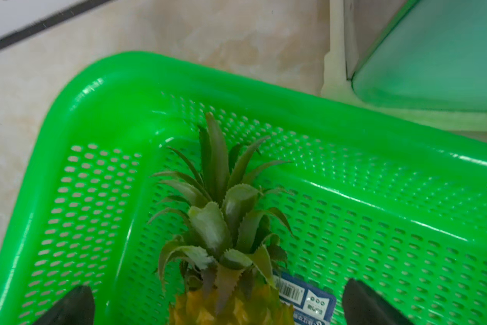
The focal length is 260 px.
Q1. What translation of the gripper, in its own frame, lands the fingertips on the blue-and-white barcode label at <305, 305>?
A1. The arm brings its fingertips to the blue-and-white barcode label at <305, 305> by translating the gripper 7.1 cm to the right, 11.0 cm down and 7.4 cm forward.

